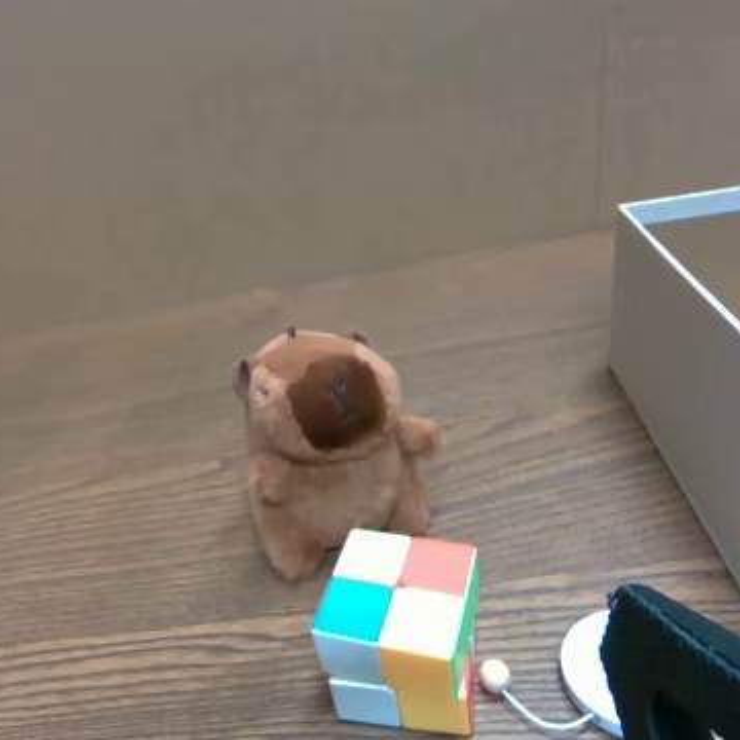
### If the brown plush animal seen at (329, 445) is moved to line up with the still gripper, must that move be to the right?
No

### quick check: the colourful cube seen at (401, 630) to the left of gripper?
No

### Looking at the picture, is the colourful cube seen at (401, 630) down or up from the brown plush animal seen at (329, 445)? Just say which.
Down

